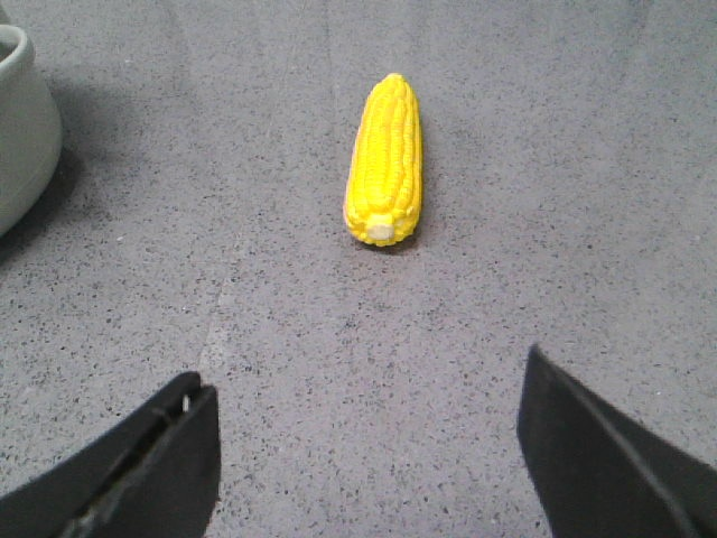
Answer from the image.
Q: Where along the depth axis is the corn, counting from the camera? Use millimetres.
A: Approx. 339 mm
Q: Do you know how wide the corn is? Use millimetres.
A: Approx. 47 mm
